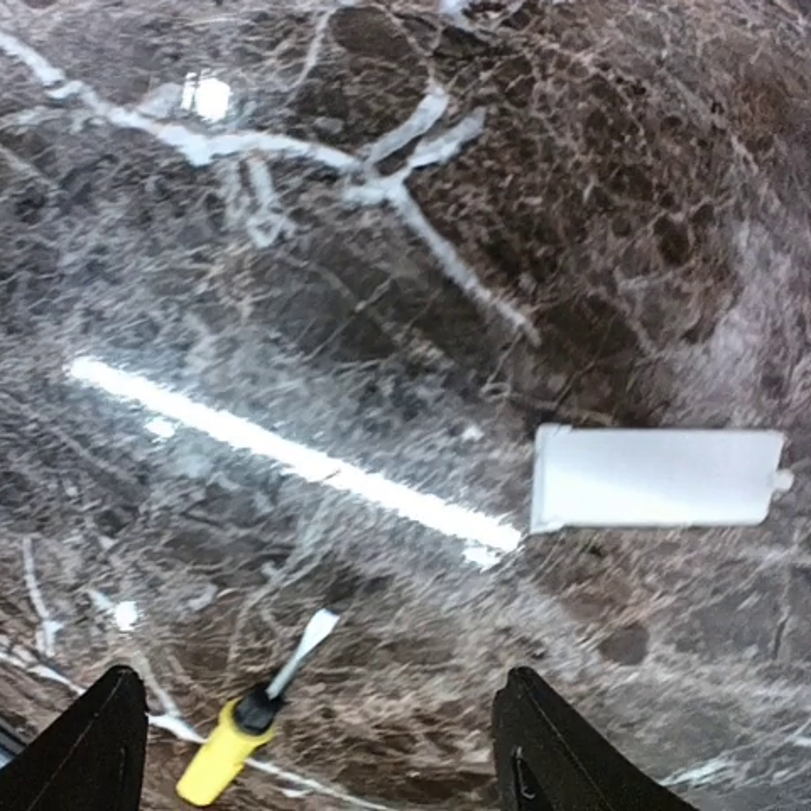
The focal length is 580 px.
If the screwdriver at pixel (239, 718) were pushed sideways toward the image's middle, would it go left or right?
Right
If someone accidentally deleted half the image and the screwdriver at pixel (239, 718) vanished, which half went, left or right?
Left
